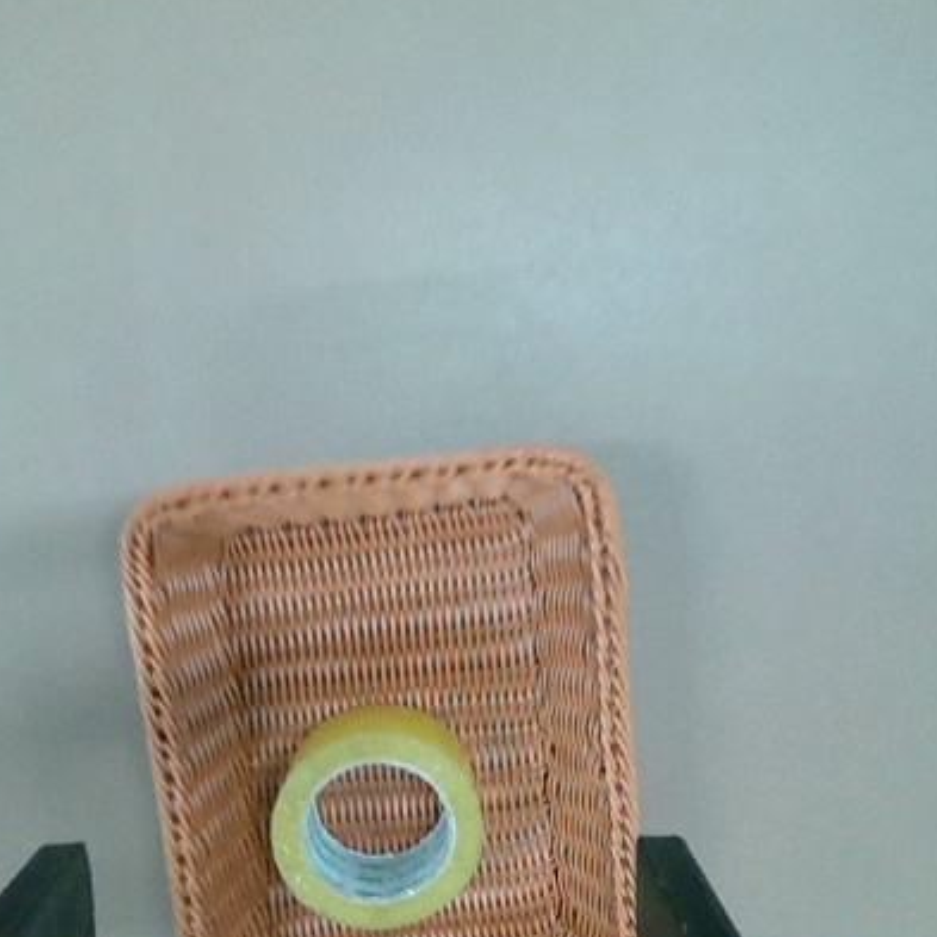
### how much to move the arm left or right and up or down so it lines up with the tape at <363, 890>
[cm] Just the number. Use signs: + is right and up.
(-2.0, -18.0)

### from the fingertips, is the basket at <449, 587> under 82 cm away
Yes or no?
yes

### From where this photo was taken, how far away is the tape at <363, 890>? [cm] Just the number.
50.0

